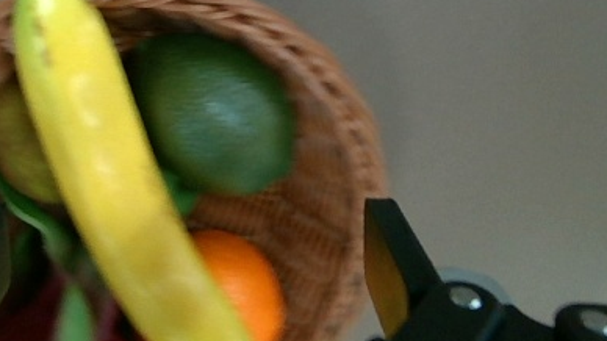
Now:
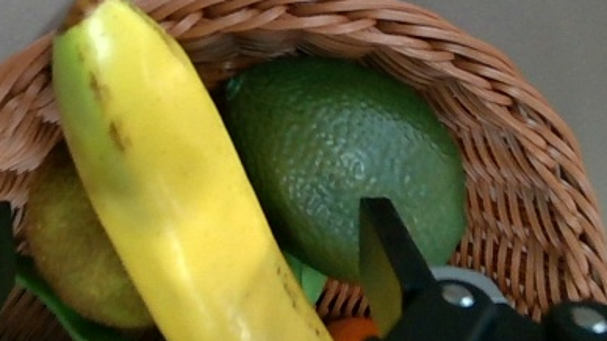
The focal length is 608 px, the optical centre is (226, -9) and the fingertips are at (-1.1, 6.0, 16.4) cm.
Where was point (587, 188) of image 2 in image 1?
[375, 150]
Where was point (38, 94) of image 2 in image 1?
[4, 31]
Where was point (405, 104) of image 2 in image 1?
[259, 75]
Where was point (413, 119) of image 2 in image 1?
[259, 85]
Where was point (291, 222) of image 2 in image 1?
[167, 142]
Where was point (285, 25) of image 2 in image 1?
[175, 8]
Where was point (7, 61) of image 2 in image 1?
out of view
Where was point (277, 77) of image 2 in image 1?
[172, 44]
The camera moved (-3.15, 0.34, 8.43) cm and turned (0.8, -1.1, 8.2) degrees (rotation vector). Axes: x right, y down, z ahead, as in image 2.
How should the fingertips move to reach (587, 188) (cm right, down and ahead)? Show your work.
Match in image 1: (375, 150)
Lens distortion: small
Corrected for the turn = (375, 150) rotated by (-0.8, 1.1, -8.2) degrees = (410, 136)
Shift in x = 410 − 587 = -177 px
Pixels from centre = 410 − 226 = 184 px
Depth = (focal length × move right − pixels from centre × move ahead) ÷ shift = (608 × (-3.15) − 184 × 8.43) ÷ (-177) = (-1915.2 − 1551.12) ÷ (-177) = -3466.32 ÷ (-177) = 19.6 cm
Right of the camera ≈ 11.8 cm
Down from the camera ≈ 6.4 cm
Offset = (right, down, depth) − fingertips = (11.8, 6.4, 19.6) − (-1.1, 6.0, 16.4) = (12.9, 0.4, 3.2) cm
Between the fingers? no
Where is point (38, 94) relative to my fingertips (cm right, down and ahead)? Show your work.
Match in image 1: (4, 31)
Lens distortion: small
Corrected for the turn = (4, 31) rotated by (-0.8, 1.1, -8.2) degrees = (25, 69)
Shift in y = 69 − 94 = -25 px
Pixels from centre = 69 − (-9) = 78 px
Depth = (focal length × move down − pixels from centre × move ahead) ÷ shift = (608 × 0.34 − 78 × 8.43) ÷ (-25) = (206.72 − 657.54) ÷ (-25) = -450.82 ÷ (-25) = 18.0 cm
Right of the camera = (x − centre x) × depth ÷ focal length = (38 − 226) × 18.0 ÷ 608 = -5.6 cm
Down from the camera = (y − centre y) × depth ÷ focal length = (94 − (-9)) × 18.0 ÷ 608 = 3.0 cm
Offset = (right, down, depth) − fingertips = (-5.6, 3.0, 18.0) − (-1.1, 6.0, 16.4) = (-4.5, -3.0, 1.6) cm
Between the fingers? no
